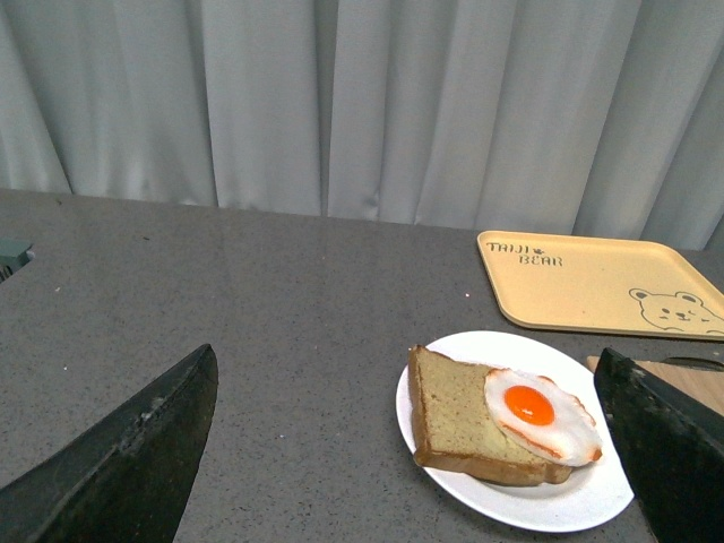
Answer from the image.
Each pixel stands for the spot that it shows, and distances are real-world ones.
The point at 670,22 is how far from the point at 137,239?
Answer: About 76.6 cm.
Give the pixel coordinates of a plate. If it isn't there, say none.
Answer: 565,502
